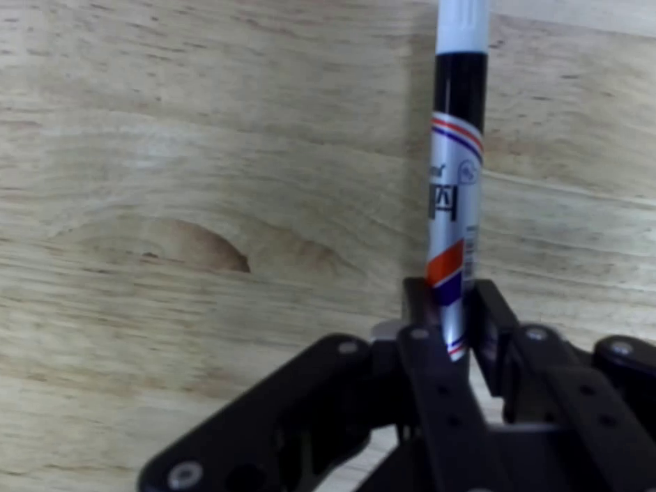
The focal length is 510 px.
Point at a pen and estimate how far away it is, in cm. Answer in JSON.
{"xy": [460, 53], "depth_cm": 15.0}
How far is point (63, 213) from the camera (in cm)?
19.2
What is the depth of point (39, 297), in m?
0.198
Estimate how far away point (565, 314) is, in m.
0.188
